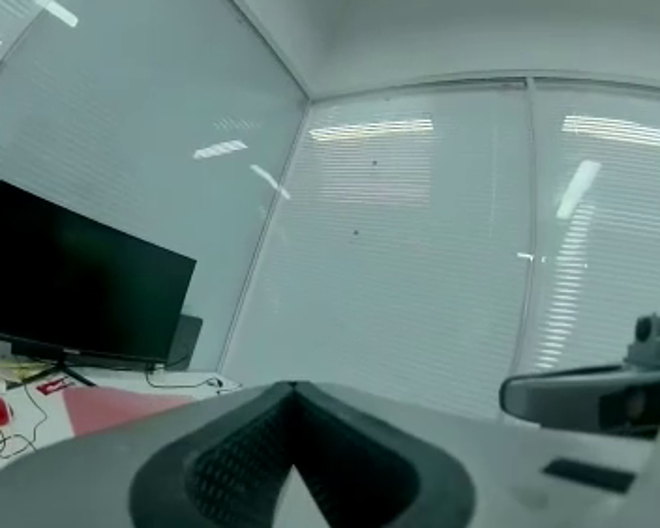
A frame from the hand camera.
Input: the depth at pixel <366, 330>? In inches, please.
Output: roughly 42.0 inches
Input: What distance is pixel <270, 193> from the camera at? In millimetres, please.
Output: roughly 1404 millimetres
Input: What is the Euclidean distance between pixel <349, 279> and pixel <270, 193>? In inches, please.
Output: roughly 24.6 inches
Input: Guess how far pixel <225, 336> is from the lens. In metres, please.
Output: roughly 1.273 metres
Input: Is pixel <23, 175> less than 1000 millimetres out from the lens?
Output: yes
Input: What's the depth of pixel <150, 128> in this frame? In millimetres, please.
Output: roughly 795 millimetres
